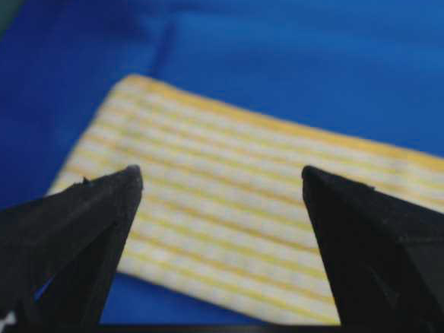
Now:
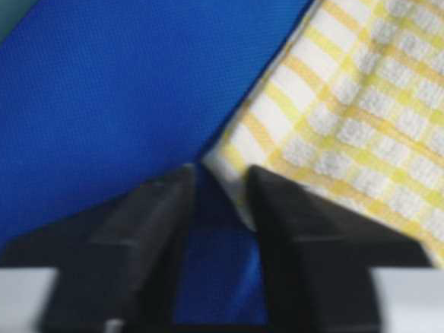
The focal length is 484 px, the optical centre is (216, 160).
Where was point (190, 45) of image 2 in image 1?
[11, 168]
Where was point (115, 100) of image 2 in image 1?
out of view
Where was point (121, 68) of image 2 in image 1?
out of view
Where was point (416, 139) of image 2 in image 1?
hidden
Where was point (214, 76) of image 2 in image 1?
[26, 181]
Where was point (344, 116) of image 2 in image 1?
hidden
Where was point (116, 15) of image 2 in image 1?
out of view
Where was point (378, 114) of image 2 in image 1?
hidden
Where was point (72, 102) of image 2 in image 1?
out of view
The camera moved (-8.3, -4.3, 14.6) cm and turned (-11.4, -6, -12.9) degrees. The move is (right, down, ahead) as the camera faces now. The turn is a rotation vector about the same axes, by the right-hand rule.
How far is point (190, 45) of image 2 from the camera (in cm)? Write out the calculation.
In image 1: (11, 168)
Lens distortion: small
With the camera's turn undone = (11, 168) rotated by (11.4, 6, 12.9) degrees = (78, 33)
Parallax in x = 78 - 190 = -112 px
Pixels from centre = 78 - 216 = -138 px
Depth = (focal length * move right - pixels from centre * move ahead) / parallax = (484 * (-8.3) - (-138) * 14.6) / (-112) = (-4017.2 - (-2014.8)) / (-112) = -2002.4 / (-112) = 17.9 cm
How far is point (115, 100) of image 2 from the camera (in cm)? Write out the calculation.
In image 1: out of view, so can't triangulate
Estimated depth ≈ 16.9 cm
